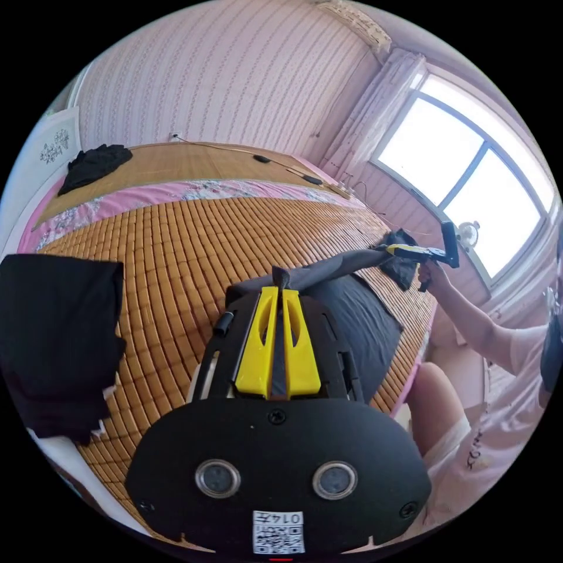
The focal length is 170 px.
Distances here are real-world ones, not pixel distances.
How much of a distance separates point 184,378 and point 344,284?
53.7 cm

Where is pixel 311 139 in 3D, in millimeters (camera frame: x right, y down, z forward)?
(358, -1996, 1689)

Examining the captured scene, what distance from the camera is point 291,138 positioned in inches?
62.02

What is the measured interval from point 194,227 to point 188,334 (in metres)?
0.341

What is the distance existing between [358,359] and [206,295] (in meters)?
0.419

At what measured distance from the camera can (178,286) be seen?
0.334 meters

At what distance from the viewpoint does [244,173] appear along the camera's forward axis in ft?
2.771

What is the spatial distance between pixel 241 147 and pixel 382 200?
5.882 feet

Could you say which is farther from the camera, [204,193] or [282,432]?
[204,193]

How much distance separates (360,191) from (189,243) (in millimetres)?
2320

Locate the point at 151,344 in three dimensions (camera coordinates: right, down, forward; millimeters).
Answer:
(-260, 112, 244)

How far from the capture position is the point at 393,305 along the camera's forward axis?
622 millimetres

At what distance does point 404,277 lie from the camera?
2.435 feet

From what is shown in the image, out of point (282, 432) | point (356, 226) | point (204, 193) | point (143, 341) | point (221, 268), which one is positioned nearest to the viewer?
point (282, 432)

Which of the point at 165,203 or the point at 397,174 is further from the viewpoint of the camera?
the point at 397,174

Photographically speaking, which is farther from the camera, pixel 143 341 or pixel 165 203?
pixel 165 203

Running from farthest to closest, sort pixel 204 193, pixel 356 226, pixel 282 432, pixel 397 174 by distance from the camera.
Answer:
1. pixel 397 174
2. pixel 356 226
3. pixel 204 193
4. pixel 282 432

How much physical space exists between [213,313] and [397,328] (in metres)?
0.640

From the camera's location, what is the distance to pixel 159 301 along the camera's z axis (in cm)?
29.5

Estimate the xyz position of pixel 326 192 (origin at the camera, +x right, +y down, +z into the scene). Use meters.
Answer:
(0.333, -0.765, 1.186)

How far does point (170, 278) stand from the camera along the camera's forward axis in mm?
335

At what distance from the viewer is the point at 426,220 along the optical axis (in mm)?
1438

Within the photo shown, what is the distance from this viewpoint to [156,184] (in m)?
0.521
